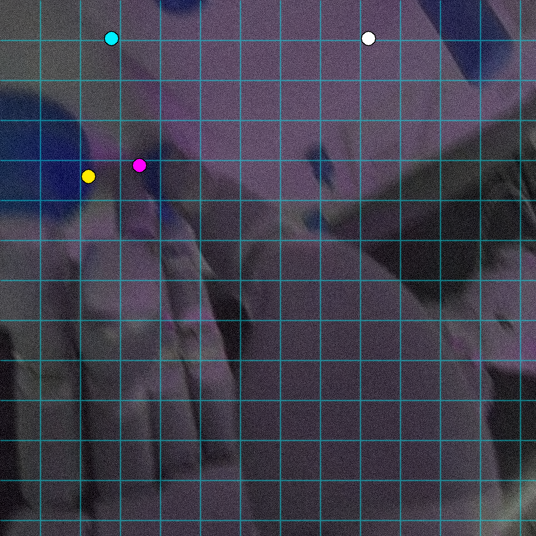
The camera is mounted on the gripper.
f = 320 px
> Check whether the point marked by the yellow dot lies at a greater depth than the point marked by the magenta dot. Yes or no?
no
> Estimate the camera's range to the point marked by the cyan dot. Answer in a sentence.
The distance between the lens and the point marked by the cyan dot is 2.5 inches.
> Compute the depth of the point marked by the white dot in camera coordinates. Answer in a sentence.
The point marked by the white dot appears at a camera distance of 4.0 inches.
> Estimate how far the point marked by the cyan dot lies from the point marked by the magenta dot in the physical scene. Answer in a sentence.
Going straight from the point marked by the magenta dot to the point marked by the cyan dot covers 2.6 inches.
